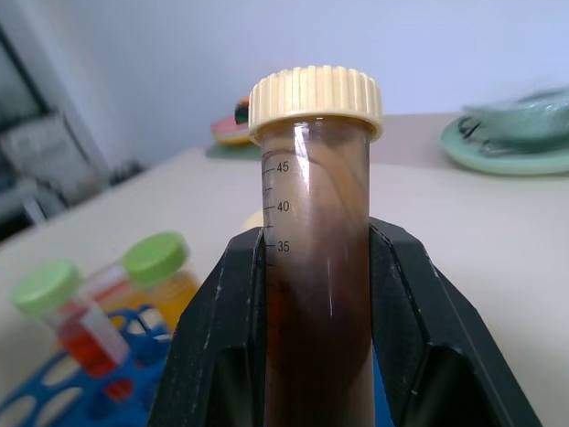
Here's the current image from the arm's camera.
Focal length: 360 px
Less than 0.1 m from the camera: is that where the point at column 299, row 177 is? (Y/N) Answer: Y
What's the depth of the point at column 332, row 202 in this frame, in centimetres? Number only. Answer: 8.3
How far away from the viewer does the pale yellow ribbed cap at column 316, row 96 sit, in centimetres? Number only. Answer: 8.1
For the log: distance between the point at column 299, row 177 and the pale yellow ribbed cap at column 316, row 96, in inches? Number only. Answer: 0.7
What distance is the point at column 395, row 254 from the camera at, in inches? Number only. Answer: 3.0
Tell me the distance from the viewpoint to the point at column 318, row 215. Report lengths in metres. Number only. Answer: 0.083
